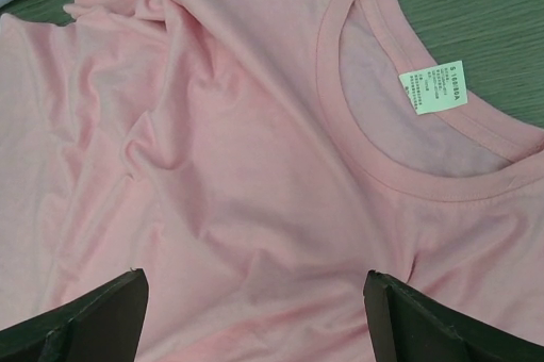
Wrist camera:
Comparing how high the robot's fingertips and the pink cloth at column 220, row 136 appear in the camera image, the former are lower.
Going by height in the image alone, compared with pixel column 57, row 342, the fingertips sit higher.
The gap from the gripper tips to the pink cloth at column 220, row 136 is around 220 millimetres.
